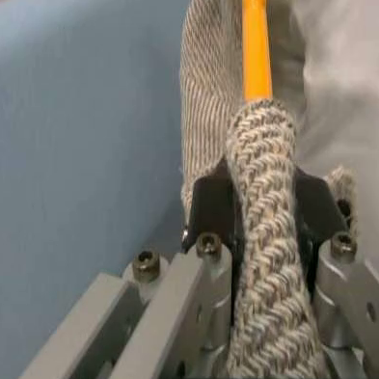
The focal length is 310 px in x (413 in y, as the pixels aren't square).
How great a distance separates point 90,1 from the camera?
516 millimetres

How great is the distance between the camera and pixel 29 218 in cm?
49.2

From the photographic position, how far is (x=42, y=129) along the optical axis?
0.485 m

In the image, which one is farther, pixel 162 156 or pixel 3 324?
pixel 162 156

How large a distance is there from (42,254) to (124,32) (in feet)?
1.018

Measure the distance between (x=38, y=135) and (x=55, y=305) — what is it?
0.214 meters

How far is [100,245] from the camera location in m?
0.593

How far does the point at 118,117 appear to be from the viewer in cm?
57.5

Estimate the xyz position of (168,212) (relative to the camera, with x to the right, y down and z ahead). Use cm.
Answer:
(-4.5, 3.8, 70.2)

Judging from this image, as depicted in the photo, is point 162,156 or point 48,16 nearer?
point 48,16

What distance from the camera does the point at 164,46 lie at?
24.60 inches

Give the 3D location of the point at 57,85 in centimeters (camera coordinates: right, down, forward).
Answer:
(-19.9, -11.9, 49.2)

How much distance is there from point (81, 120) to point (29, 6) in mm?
141

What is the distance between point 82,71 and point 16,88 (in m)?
0.100

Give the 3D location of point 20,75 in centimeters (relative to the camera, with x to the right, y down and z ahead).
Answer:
(-23.4, -11.9, 45.7)

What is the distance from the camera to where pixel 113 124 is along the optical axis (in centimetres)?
57.1

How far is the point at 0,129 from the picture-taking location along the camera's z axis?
445 mm

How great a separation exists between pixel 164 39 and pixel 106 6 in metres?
0.127

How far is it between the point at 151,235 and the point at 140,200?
2.72 inches

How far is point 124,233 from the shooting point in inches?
24.73
